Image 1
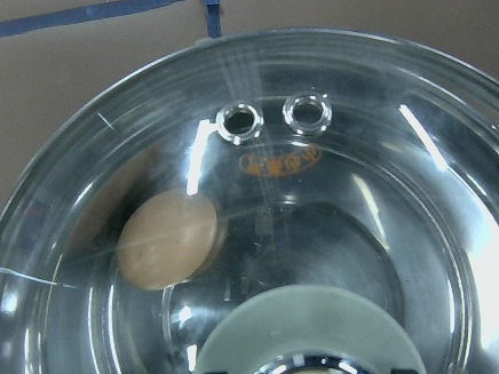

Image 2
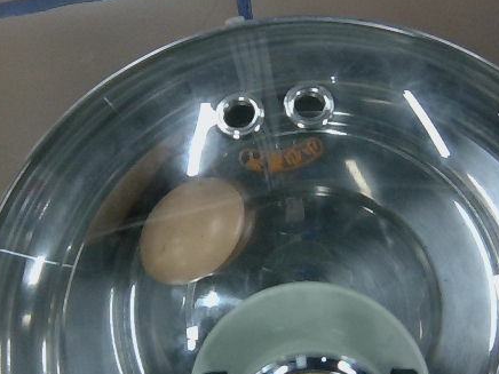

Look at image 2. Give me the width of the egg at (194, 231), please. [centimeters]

Approximately 5.9 cm.

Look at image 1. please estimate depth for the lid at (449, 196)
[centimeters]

It's 23.8 cm away.

